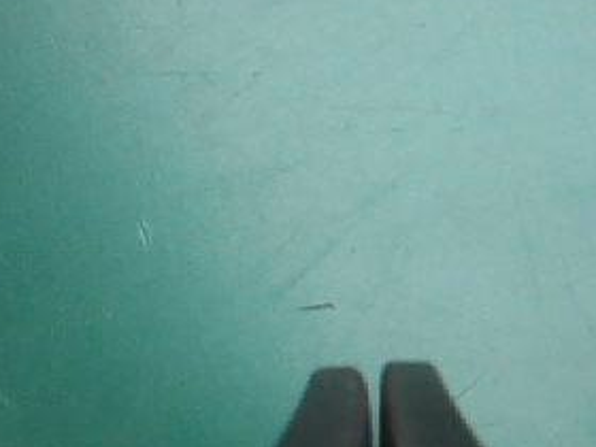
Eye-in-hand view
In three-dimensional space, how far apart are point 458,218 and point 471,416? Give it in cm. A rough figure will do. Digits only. 5
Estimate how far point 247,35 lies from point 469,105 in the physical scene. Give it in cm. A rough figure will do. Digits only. 7
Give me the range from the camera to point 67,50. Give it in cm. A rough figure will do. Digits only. 31
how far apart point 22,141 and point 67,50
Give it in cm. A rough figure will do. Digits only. 3
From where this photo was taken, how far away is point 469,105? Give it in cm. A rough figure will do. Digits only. 30
